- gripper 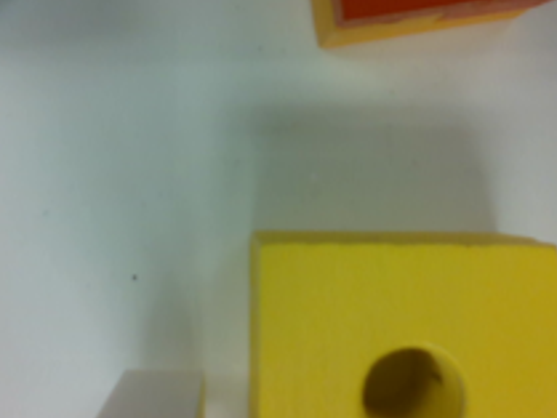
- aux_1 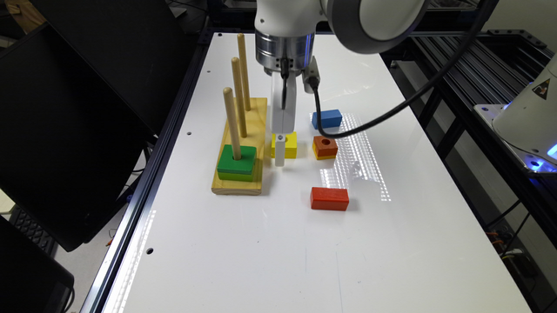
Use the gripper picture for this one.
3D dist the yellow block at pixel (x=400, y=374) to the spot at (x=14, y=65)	95 mm
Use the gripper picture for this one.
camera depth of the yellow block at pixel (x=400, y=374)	157 mm
